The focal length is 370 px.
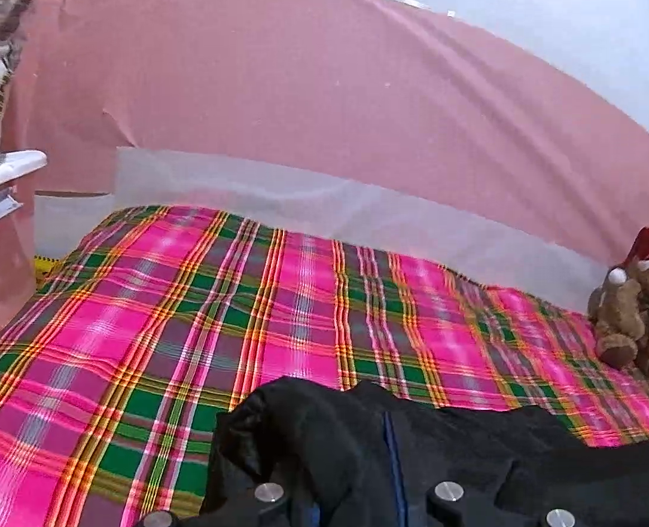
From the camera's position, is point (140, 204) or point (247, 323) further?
point (140, 204)

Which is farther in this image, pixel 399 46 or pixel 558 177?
pixel 558 177

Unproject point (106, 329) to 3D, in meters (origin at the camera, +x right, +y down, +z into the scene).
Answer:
(-0.281, 0.072, 0.406)

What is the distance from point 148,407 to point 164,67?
29.68 inches

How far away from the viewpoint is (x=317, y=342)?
20.64 inches

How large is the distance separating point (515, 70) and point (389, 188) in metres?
0.439

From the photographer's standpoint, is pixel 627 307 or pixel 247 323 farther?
pixel 627 307

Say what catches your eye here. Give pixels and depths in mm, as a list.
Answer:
- pink wall [301,92]: 755 mm
- bed [122,390]: 334 mm

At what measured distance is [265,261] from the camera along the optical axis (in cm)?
67.6

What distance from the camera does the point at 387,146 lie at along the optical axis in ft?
2.621

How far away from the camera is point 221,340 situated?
468mm

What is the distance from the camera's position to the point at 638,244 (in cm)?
74.9

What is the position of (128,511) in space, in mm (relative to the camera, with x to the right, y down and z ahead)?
(-167, 191, 217)

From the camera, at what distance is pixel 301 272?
0.687m

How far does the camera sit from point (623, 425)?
0.494 m

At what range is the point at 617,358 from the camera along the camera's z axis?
2.273 ft

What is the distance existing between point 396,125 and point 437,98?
4.59 inches

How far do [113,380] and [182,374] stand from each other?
83 mm
